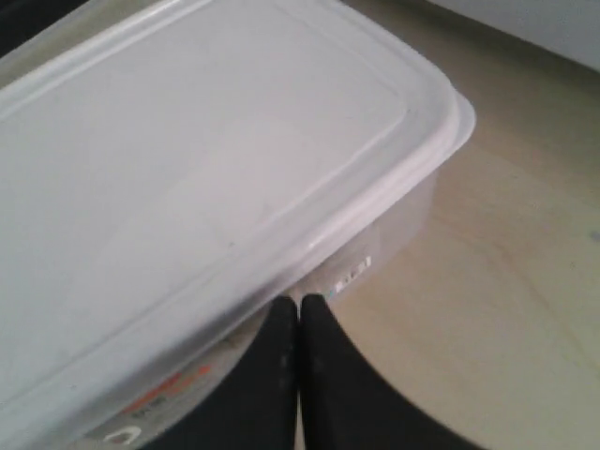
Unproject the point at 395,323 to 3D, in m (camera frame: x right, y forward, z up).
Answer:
(0.034, 0.161, -0.041)

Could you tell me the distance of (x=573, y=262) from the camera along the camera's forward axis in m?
0.16

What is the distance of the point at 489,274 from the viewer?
166mm

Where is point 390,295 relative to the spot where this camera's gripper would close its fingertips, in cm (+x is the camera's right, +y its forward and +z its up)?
(3.4, 4.7, -0.1)

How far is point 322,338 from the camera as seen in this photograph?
0.09 m

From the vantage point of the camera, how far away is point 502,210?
0.591 ft

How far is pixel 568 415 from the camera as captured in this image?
13.8 cm

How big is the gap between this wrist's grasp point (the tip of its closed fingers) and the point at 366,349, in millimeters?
48

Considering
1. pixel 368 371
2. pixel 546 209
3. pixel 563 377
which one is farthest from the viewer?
pixel 546 209

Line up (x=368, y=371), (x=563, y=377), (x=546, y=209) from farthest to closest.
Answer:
(x=546, y=209)
(x=563, y=377)
(x=368, y=371)

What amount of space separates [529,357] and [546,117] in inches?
4.26

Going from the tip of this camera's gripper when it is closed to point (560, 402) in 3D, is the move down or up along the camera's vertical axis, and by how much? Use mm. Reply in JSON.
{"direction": "down", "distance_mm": 27}

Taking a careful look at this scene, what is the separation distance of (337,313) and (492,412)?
57 millimetres

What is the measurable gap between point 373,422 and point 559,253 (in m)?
0.13

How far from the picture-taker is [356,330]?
6.39 inches

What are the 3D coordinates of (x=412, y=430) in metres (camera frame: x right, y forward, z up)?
(0.016, 0.063, -0.031)

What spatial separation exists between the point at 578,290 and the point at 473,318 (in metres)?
0.04

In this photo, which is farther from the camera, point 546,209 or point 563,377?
point 546,209

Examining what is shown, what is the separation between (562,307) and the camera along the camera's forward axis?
0.16 metres

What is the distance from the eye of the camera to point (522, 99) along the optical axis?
8.31 inches

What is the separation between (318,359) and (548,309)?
0.350ft

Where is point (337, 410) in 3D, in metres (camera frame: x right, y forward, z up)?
(0.006, 0.069, -0.030)

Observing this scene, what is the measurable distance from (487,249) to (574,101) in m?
0.09

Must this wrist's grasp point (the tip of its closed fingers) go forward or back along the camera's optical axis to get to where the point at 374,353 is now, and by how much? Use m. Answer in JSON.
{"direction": "forward", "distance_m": 0.036}

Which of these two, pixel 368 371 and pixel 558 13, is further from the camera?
pixel 558 13

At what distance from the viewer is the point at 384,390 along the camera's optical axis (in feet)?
0.25

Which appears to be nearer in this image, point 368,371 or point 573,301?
point 368,371
